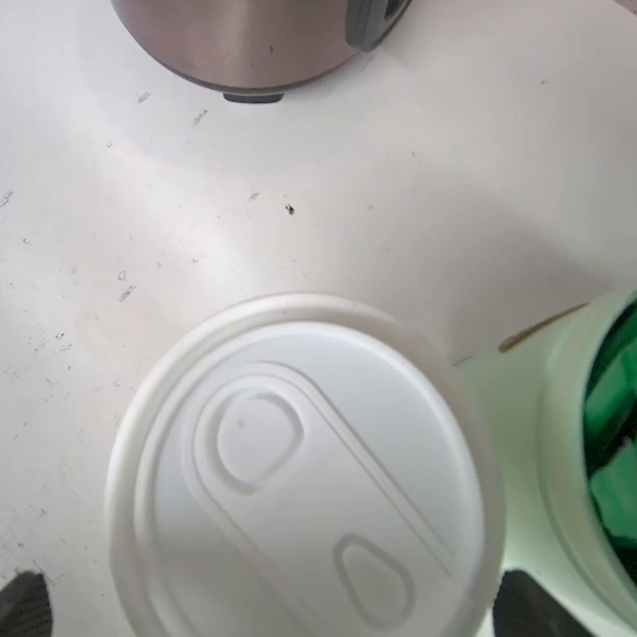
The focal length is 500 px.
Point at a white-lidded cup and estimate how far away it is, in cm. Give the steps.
Location: (308, 492)
Endpoints: (122, 422), (490, 605)
Apparent span = √((490 − 122)² + (605 − 422)²) = 411 px
Actual span ≈ 8.4 cm
Depth = focal length × actual span ÷ apparent span = 500 × 8.4 ÷ 411 = 10.2 cm
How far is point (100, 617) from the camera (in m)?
0.262
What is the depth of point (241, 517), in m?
0.102
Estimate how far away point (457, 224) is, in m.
0.310
